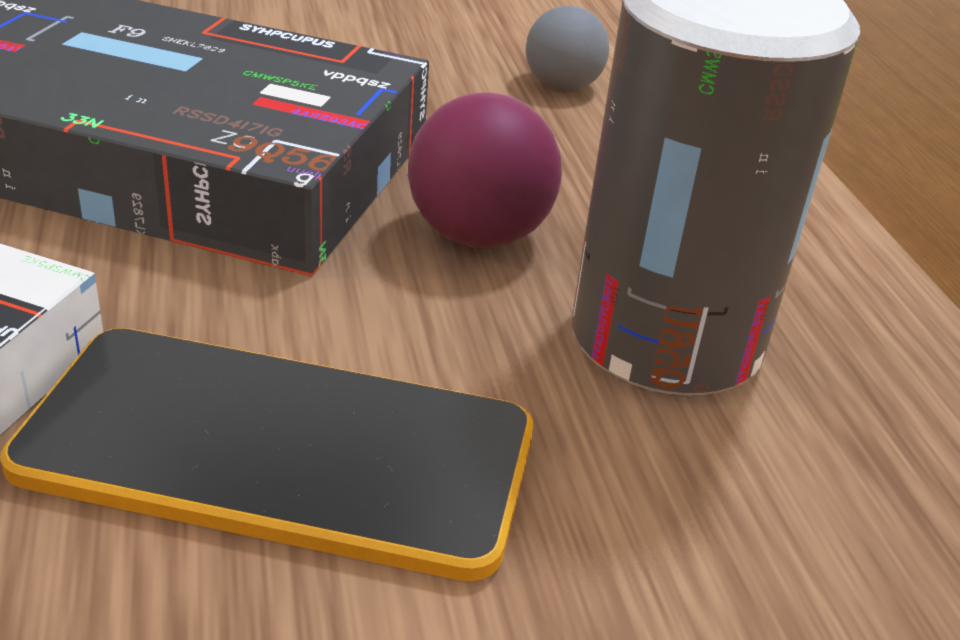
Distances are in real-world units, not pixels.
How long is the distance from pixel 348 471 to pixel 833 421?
0.157 metres

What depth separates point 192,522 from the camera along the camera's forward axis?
0.298m

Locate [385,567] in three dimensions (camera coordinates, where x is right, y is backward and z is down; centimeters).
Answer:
(-2.5, -29.4, 6.5)

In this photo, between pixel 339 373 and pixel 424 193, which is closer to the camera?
pixel 339 373

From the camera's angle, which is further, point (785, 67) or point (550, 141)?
point (550, 141)

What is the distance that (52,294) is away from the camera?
331 millimetres

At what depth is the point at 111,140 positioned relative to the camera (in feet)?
1.285

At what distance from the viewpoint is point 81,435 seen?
313 mm

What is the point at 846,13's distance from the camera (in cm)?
30.7

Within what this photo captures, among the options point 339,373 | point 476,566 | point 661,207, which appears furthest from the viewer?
point 339,373

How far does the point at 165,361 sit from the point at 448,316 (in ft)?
0.318

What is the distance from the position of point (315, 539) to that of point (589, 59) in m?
0.301

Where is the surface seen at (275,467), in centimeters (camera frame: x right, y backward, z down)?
(-5.6, -30.9, 4.1)

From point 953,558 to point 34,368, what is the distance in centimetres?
26.8

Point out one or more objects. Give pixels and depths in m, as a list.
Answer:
- ball [484,170]: 0.384 m

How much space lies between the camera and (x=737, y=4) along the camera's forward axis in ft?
1.004

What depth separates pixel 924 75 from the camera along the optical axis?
2.374m

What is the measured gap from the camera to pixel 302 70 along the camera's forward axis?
45.0cm
